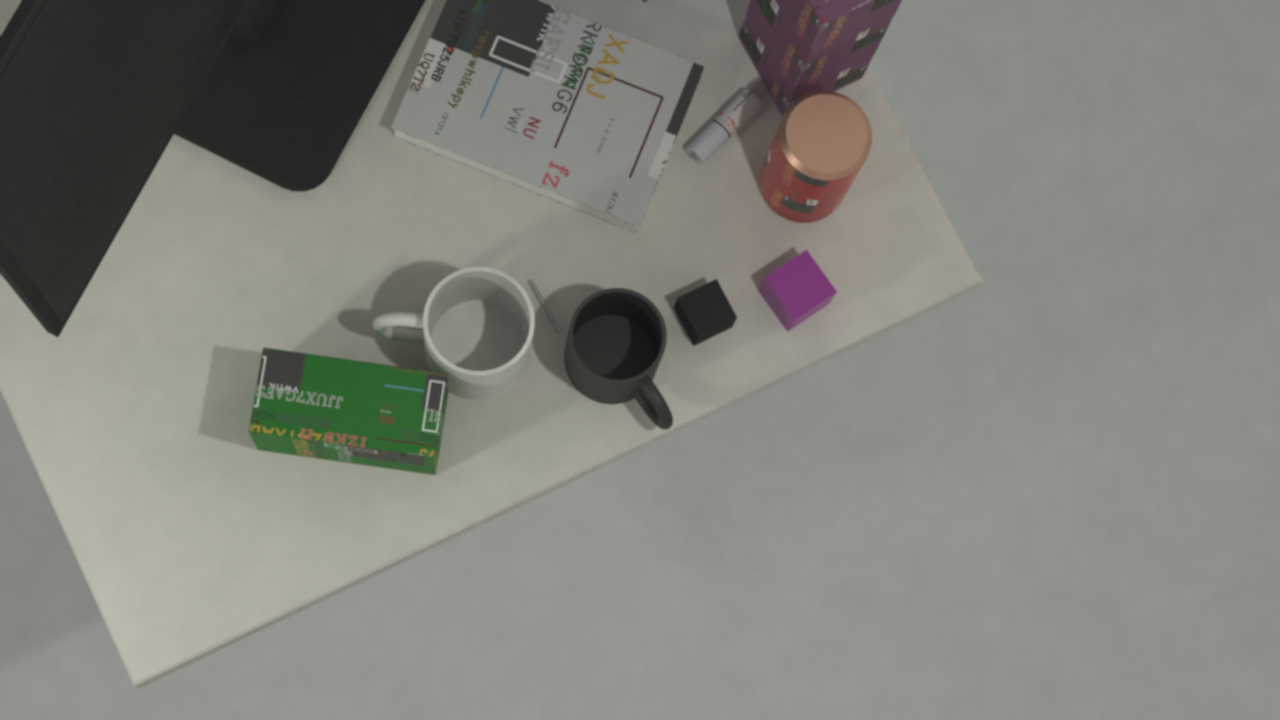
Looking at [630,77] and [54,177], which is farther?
[630,77]

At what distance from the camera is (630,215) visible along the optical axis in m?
1.705

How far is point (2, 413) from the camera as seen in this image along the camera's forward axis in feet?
7.941

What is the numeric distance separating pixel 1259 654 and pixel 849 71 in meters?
1.044

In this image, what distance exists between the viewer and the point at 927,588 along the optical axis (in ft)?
8.053

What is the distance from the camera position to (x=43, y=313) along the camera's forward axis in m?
1.477

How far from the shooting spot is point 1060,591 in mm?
2465

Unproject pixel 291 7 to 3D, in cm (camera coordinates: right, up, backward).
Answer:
(-26.1, 26.4, -173.2)

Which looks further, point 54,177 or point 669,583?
point 669,583

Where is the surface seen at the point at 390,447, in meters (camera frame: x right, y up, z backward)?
(-0.173, -0.061, -1.603)

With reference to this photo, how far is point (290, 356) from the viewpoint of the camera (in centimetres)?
161.1

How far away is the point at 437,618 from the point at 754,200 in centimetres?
83.2

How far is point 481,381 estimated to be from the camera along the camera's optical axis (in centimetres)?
162.3

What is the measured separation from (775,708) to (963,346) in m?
0.444

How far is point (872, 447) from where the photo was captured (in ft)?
8.143

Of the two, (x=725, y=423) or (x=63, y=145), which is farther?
(x=725, y=423)

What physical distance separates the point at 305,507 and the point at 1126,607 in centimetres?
111.6

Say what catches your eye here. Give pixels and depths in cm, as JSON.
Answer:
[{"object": "can", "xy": [815, 156], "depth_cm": 162.1}, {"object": "box", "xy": [349, 411], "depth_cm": 160.6}]
